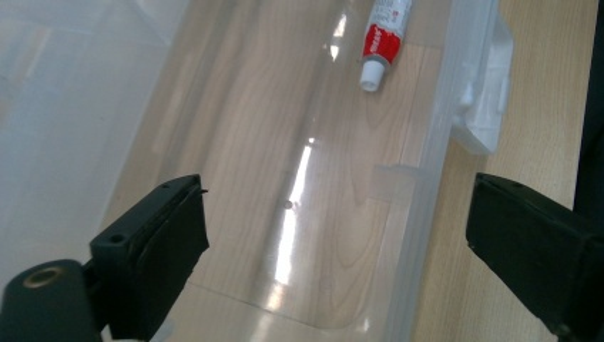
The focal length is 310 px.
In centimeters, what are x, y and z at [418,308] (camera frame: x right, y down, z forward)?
(7.3, 8.6, 19.3)

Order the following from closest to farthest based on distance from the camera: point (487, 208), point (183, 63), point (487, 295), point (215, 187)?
point (487, 208)
point (487, 295)
point (215, 187)
point (183, 63)

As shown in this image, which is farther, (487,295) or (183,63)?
(183,63)

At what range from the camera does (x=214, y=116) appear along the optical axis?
9.76 inches

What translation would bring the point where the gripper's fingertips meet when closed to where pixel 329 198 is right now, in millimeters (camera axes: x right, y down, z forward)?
(10, 12, 105)

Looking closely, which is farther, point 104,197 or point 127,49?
point 127,49

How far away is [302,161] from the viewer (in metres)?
0.228

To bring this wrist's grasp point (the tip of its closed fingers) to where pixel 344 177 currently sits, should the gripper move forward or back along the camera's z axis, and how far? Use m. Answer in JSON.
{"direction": "forward", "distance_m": 0.106}

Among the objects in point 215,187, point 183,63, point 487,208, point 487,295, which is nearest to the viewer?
point 487,208

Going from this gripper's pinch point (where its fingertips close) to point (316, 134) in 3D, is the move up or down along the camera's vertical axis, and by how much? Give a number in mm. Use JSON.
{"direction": "up", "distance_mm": 35}

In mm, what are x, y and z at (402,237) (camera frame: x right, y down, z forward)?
(66, 44, 205)

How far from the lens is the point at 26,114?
0.896 ft

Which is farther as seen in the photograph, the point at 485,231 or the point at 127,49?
the point at 127,49

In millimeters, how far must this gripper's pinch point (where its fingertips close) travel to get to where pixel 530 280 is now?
63

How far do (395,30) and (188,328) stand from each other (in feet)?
0.846

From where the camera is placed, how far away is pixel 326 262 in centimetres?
20.9

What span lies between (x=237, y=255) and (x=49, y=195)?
0.170 meters

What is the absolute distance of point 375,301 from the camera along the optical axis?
0.199m

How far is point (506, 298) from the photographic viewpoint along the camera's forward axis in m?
0.185

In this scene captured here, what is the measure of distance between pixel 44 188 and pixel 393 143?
282mm

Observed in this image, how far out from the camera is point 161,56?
26.9cm

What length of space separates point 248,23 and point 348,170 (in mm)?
153

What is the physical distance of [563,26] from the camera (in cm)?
21.4

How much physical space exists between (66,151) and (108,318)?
258 millimetres

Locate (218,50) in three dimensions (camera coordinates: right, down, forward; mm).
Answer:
(-71, -102, 261)

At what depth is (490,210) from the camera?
8.4cm

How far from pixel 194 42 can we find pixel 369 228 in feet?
0.700
